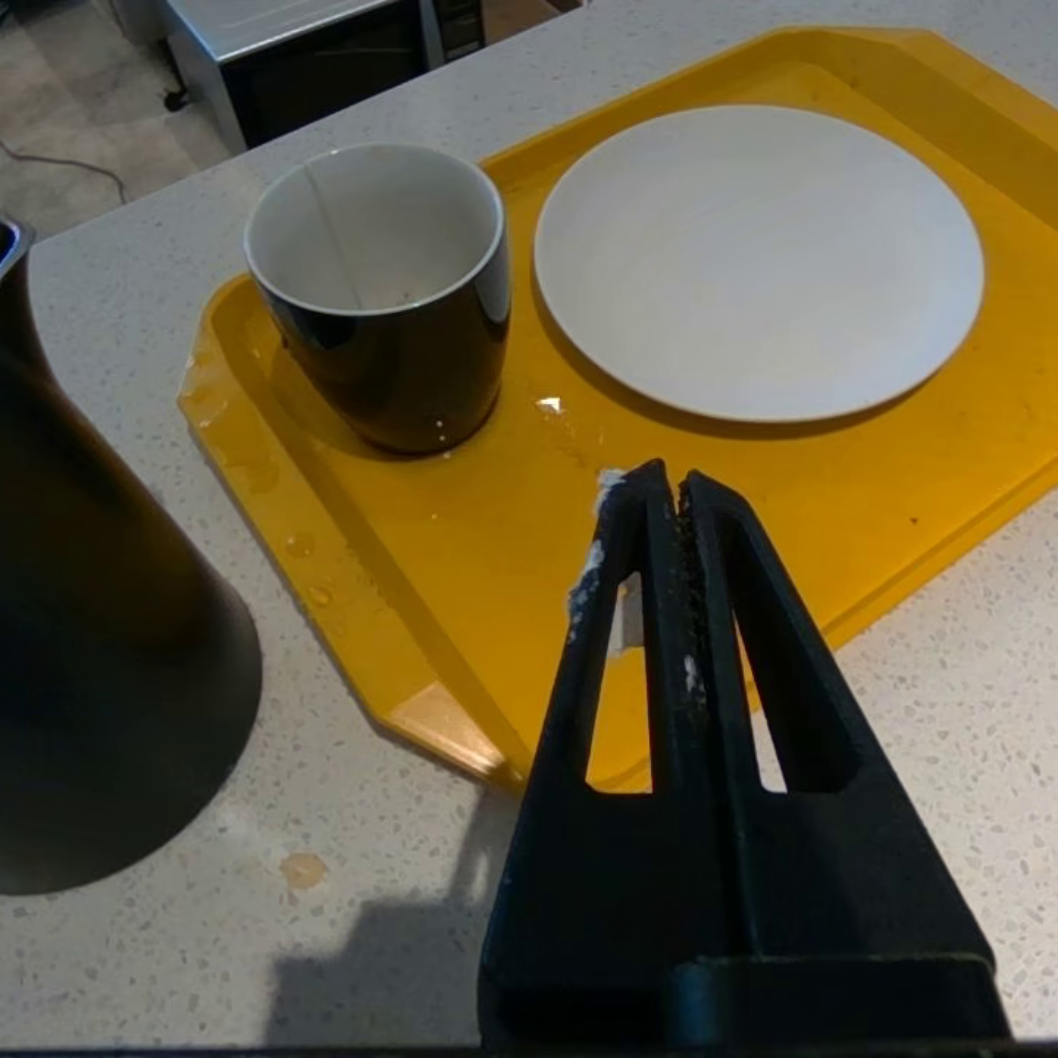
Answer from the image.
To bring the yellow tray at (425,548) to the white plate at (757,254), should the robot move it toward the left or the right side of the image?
right

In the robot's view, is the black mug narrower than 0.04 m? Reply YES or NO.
NO

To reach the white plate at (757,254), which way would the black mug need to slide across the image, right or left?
right

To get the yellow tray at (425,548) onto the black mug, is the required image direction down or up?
up

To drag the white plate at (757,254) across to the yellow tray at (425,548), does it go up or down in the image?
down

